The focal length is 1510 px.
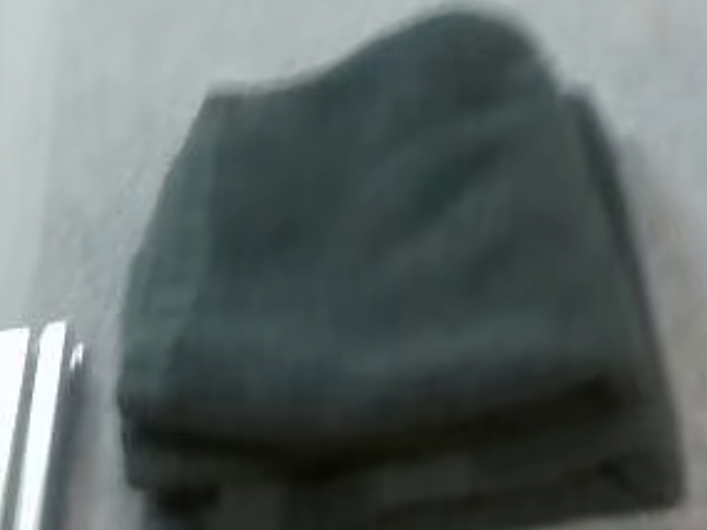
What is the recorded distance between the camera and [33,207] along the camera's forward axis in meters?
0.539

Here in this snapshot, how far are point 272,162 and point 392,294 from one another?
2.72 inches

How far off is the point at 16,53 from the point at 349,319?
26.2cm

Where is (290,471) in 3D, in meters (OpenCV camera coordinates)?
(-0.017, 0.054, 0.401)

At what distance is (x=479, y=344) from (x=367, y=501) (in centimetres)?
5.0

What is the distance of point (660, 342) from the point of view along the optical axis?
1.422 feet

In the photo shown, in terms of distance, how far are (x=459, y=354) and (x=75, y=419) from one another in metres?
0.143

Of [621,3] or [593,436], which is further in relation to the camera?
[621,3]

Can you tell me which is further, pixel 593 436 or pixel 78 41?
pixel 78 41

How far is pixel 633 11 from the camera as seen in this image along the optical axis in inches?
20.86

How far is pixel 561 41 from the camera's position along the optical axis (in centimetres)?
53.0

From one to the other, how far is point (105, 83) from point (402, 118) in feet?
0.567

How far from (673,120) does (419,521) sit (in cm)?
16.8

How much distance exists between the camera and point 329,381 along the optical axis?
1.274 feet

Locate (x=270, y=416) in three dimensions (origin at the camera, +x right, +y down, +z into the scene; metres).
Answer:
(-0.021, 0.039, 0.390)

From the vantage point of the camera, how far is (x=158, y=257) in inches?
17.50

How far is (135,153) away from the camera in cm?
54.5

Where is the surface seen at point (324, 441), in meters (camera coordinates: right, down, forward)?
(-0.007, 0.045, 0.387)

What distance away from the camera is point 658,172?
47.8 cm

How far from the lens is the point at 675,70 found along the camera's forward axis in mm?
505
